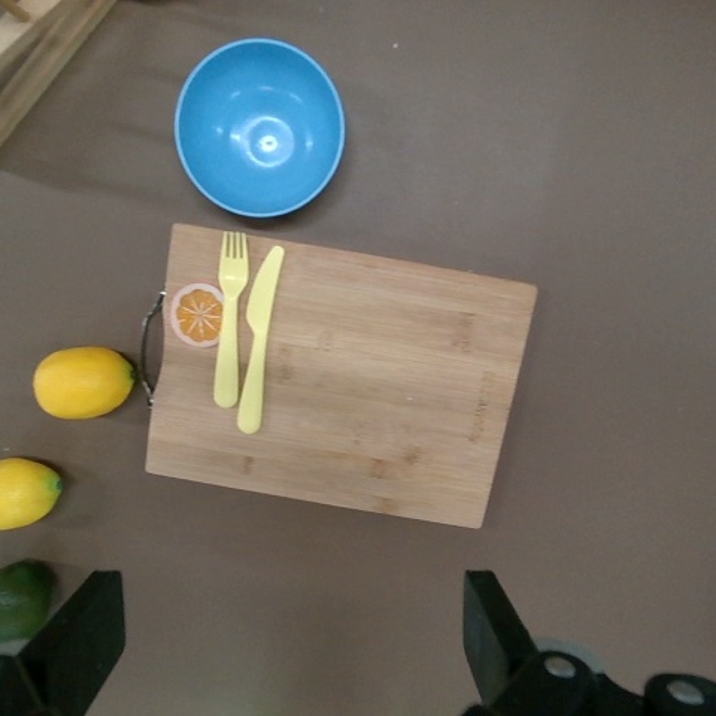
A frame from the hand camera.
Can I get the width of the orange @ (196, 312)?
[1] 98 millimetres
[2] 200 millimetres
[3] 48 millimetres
3
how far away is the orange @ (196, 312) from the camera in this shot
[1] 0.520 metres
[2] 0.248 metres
1
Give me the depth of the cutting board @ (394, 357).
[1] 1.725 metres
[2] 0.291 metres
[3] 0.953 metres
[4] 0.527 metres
4
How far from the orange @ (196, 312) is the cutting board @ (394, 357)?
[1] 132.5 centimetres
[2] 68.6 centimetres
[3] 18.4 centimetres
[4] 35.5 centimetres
3
